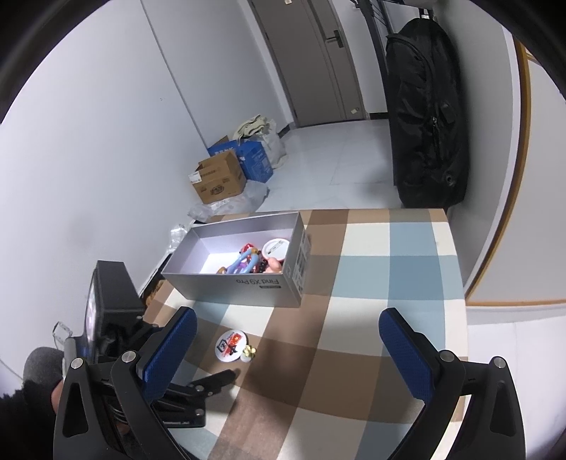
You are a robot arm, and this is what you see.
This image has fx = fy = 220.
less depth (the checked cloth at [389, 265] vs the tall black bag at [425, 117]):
checked cloth
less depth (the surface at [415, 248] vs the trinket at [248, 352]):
trinket at [248, 352]
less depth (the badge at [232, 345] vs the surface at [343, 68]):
badge at [232, 345]
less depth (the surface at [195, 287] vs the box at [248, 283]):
box at [248, 283]
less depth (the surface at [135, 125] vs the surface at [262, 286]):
surface at [262, 286]
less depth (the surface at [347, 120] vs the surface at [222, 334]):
surface at [222, 334]
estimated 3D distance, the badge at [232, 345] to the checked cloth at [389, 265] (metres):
0.202
